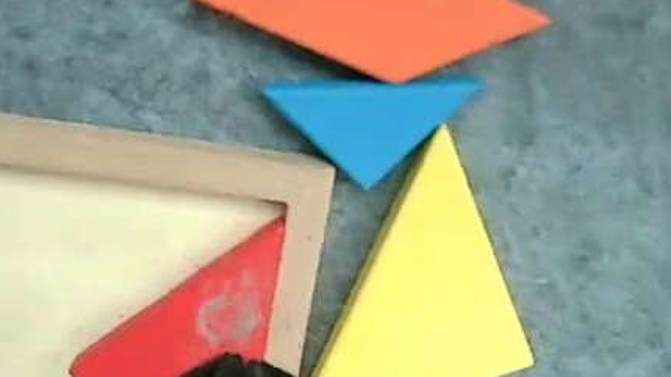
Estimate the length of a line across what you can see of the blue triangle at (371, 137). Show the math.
Actual size ≈ 2.3 cm
Edge pixels: (371, 83), (372, 184)
Size in pixels = √((372 − 371)² + (184 − 83)²) = 101 px
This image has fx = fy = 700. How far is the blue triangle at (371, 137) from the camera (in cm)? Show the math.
Depth = focal length × actual size ÷ size in pixels = 700 × 2.3 ÷ 101 = 15.9 cm
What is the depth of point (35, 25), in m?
0.16
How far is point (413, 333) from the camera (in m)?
0.18
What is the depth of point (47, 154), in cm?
16.1
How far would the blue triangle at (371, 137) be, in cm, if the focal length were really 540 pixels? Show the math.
Depth = focal length × actual size ÷ size in pixels = 540 × 2.3 ÷ 101 = 12.3 cm
